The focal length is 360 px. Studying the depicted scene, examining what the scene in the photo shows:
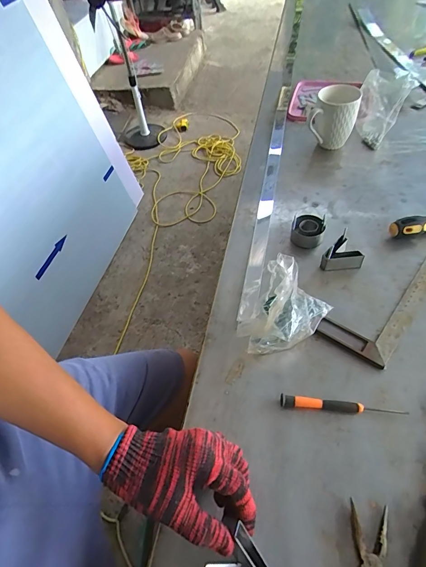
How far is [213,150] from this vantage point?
211.6 cm

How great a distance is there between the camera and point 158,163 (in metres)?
2.135

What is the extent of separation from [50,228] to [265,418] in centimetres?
122.3

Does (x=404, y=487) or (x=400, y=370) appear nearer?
(x=404, y=487)

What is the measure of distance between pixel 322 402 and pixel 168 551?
231 mm

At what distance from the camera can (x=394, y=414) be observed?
1.393 feet

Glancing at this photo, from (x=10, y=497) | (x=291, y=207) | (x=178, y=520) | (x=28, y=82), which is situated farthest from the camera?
(x=28, y=82)

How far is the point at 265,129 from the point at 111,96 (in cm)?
197.4

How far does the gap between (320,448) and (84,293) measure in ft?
4.252

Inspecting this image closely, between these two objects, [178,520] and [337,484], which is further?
[337,484]

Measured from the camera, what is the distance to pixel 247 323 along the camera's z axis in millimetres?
482

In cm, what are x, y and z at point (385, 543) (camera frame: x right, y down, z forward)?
(16.6, 25.1, 34.5)

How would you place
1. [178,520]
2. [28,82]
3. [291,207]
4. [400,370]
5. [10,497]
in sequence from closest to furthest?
1. [178,520]
2. [10,497]
3. [400,370]
4. [291,207]
5. [28,82]

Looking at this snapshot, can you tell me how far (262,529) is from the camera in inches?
14.73

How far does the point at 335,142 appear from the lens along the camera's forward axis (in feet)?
2.505

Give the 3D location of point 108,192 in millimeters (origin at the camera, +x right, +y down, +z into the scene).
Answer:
(-479, -420, 1645)

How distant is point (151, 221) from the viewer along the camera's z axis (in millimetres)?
1830

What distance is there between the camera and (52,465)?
0.421 meters

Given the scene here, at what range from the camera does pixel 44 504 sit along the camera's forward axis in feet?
1.266

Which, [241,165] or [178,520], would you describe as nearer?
[178,520]

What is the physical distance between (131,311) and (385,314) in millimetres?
1140

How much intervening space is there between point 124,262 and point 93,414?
1366 mm

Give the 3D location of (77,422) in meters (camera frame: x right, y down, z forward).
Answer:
(-0.129, 0.133, 0.341)
